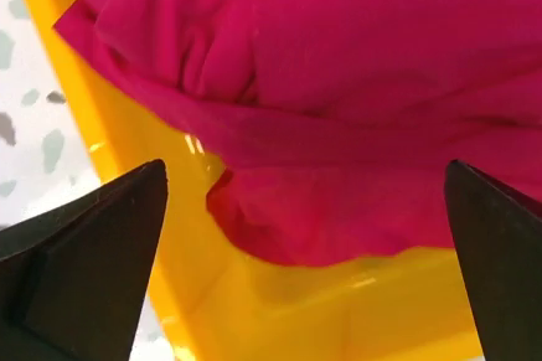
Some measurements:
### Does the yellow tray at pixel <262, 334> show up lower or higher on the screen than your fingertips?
lower

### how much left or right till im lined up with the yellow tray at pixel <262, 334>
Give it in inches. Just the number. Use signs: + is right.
-0.8

